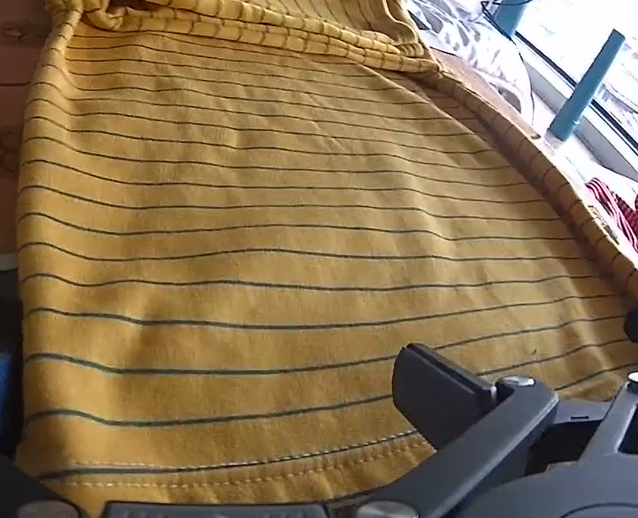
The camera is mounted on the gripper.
What depth does the camera see point [28, 378] at?
A. 5.7 centimetres
B. 12.1 centimetres
C. 2.7 centimetres

B

Looking at this photo, what's the depth of point [420, 510]?
A. 2.7 centimetres
B. 6.6 centimetres
C. 10.4 centimetres
D. 4.2 centimetres

B

Please report the distance between the lens and point [381, 399].
A. 8.8 centimetres
B. 36.1 centimetres
C. 17.9 centimetres

C

Compute the depth of point [137, 37] in camera coordinates.
A. 58.3 centimetres
B. 28.8 centimetres

B

Please give distance of point [420, 510] from point [4, 358].
A. 9.6 centimetres
B. 4.4 centimetres

A

